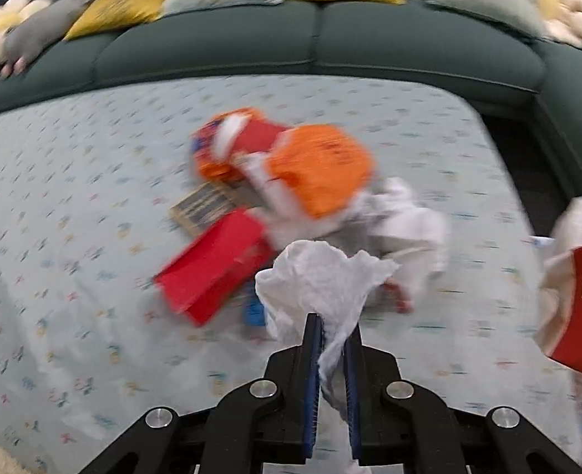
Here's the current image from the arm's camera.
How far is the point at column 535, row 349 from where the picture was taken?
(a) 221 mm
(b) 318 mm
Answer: (a)
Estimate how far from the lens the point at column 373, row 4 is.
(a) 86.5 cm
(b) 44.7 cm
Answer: (a)
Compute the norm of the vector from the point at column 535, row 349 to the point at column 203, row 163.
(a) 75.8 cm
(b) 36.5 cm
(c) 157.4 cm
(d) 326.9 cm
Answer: (b)
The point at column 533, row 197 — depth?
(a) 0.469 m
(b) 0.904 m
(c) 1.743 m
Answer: (b)
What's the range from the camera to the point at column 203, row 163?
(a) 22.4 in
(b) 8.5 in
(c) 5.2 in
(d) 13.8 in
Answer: (d)
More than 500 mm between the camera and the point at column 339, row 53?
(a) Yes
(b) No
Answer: (a)
